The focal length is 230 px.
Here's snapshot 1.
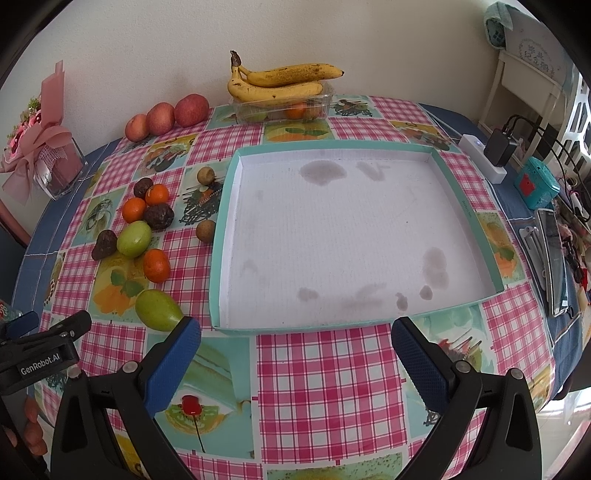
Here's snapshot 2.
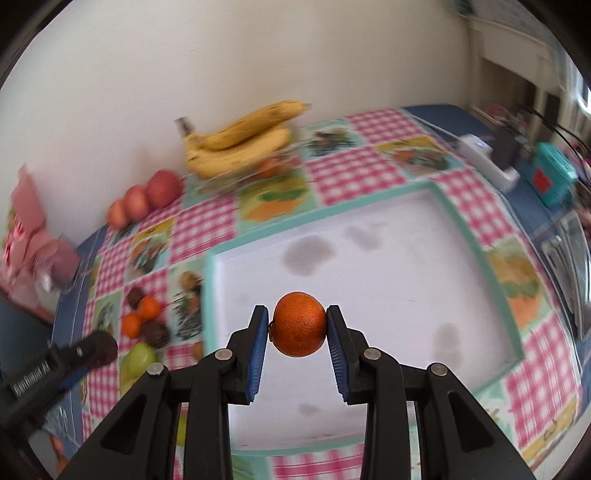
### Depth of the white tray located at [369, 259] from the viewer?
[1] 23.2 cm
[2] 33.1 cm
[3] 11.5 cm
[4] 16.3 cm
[1] 23.2 cm

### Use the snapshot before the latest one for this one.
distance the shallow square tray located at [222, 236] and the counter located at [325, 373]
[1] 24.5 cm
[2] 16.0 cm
[2] 16.0 cm

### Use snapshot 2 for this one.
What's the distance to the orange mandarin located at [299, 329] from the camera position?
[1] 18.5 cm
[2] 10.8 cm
[2] 10.8 cm

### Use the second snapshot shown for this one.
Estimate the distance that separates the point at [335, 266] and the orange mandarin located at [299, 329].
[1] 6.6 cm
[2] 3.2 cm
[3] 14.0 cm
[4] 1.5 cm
[3] 14.0 cm

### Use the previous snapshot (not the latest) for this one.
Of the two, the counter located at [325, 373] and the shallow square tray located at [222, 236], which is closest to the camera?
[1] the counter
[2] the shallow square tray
[1] the counter

